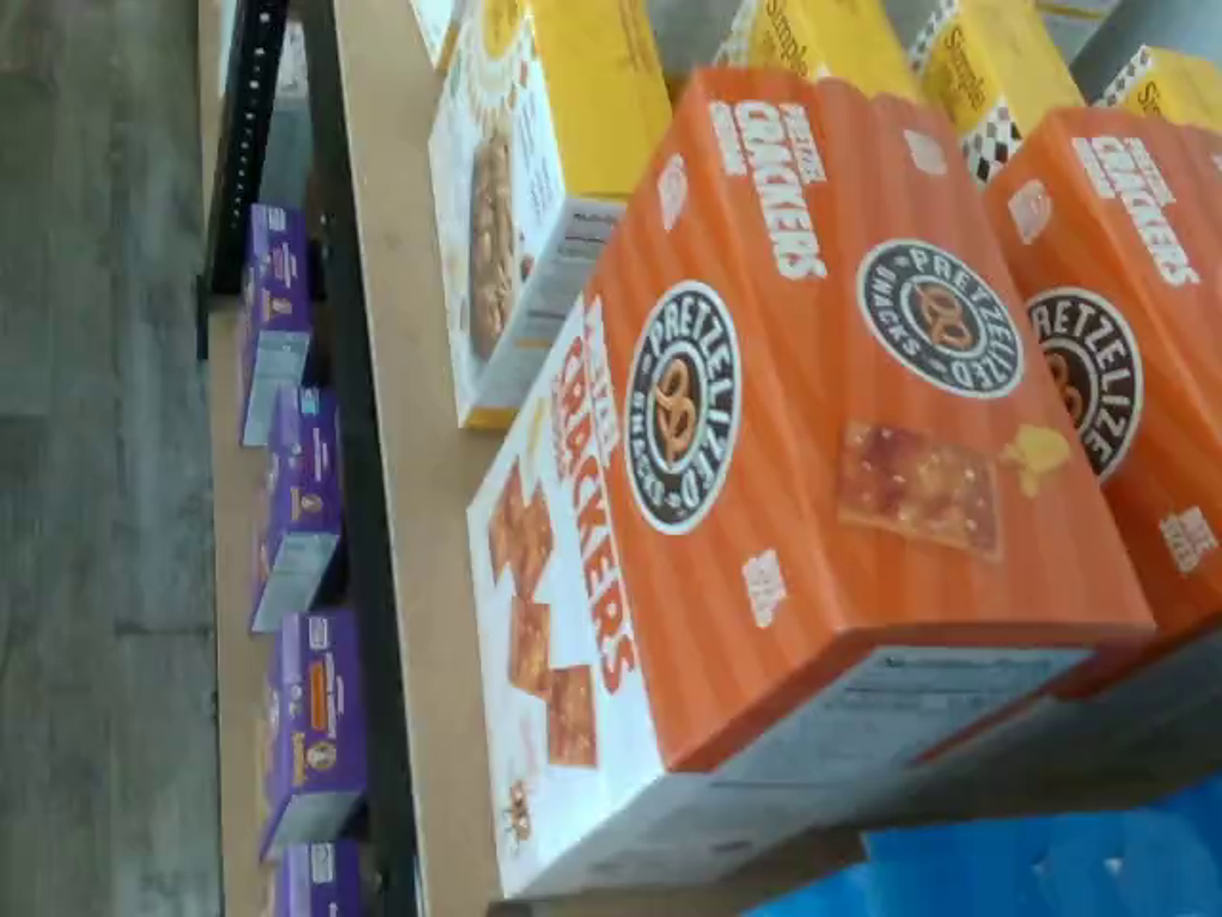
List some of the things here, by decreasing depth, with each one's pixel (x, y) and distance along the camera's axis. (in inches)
1. purple box: [277, 318], 38.6 in
2. purple box: [304, 518], 35.5 in
3. purple box: [314, 753], 31.9 in
4. yellow snack box: [1180, 88], 20.6 in
5. yellow snack box: [993, 67], 18.7 in
6. yellow snack box: [852, 41], 17.4 in
7. yellow snack box: [550, 113], 14.1 in
8. orange cracker box: [1108, 224], 11.5 in
9. orange cracker box: [795, 499], 8.4 in
10. blue plastic package: [978, 868], 6.9 in

